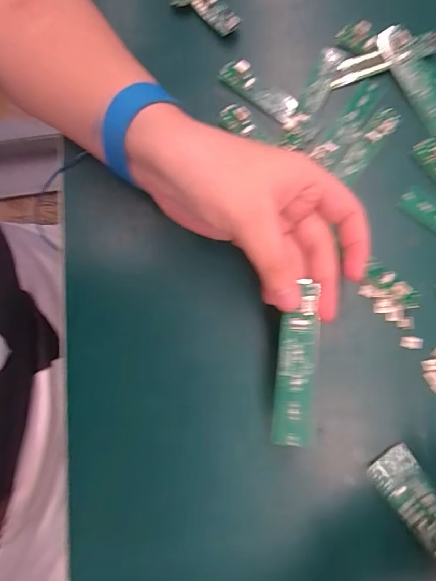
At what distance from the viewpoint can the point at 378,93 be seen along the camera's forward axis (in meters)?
0.269

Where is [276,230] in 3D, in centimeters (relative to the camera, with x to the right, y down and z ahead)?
(3.1, -3.1, 20.4)

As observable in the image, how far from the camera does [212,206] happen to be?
20.3 cm

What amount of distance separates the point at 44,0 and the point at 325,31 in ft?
0.627

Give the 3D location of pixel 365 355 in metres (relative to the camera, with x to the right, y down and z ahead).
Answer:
(0.096, 0.041, 0.255)

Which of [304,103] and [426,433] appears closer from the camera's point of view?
[426,433]

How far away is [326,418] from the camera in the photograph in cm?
25.4

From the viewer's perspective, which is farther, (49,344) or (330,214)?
(49,344)

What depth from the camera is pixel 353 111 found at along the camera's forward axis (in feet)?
0.882

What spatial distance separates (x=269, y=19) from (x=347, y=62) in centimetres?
7.0

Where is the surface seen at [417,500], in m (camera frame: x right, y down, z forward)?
(0.115, 0.119, 0.232)

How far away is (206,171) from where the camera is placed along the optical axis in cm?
19.9

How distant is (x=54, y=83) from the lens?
0.257 metres

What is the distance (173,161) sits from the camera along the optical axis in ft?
0.663

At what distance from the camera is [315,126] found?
0.269 meters

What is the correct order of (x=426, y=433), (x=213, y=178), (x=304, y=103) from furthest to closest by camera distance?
(x=304, y=103), (x=426, y=433), (x=213, y=178)

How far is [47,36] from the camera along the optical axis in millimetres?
243

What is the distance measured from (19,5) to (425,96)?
268mm

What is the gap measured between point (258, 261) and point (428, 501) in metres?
0.171

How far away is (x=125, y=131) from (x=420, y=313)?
20.6cm

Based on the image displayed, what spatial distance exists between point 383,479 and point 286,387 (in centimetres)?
8.6

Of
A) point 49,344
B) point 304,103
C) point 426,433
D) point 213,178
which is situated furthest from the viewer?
point 49,344

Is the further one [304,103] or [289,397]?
[304,103]
